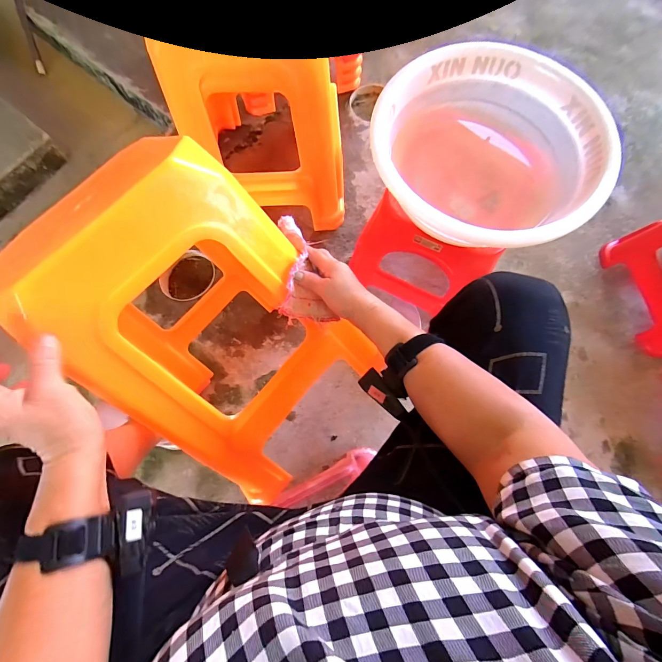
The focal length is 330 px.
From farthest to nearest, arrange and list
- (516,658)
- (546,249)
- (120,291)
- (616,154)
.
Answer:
1. (546,249)
2. (616,154)
3. (120,291)
4. (516,658)

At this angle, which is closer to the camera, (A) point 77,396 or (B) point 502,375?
(A) point 77,396

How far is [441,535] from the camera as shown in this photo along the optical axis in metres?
0.223

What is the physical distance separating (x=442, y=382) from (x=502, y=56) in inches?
23.41

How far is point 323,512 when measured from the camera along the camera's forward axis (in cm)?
32.5

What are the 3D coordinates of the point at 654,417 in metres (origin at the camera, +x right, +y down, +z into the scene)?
(0.800, 0.214, 0.827)

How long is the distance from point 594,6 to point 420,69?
1114 mm

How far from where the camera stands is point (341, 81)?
41.40 inches

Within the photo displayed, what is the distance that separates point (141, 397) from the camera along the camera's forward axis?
16.03 inches

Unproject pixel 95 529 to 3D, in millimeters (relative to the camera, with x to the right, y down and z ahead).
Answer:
(-216, 182, 307)

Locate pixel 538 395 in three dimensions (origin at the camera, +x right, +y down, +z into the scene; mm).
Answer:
(234, 73, 376)

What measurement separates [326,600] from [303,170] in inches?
30.68

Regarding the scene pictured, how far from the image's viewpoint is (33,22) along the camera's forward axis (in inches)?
47.02

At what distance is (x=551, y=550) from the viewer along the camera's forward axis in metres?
0.205

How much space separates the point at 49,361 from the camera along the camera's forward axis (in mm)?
321

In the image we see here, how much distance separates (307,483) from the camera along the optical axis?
0.701 metres

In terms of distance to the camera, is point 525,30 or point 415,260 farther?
point 525,30

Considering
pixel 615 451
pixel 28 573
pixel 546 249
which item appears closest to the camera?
pixel 28 573

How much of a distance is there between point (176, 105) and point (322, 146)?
28.2 centimetres

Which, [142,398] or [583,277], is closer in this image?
[142,398]

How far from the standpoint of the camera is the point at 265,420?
20.31 inches

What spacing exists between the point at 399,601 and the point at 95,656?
0.265m

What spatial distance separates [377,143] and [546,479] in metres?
0.509
